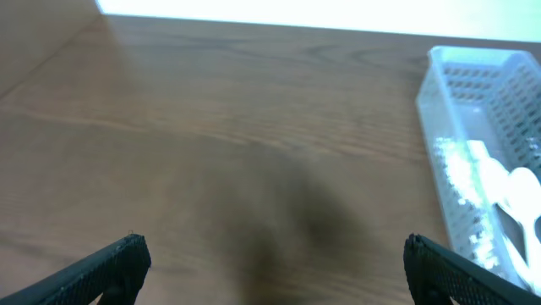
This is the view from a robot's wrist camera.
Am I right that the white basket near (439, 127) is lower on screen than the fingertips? no
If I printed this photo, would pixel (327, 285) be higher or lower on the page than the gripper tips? lower
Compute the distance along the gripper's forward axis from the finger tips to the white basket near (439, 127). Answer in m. 0.263 meters
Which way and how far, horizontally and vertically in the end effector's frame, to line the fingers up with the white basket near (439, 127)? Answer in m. 0.214 meters right, then 0.054 meters down
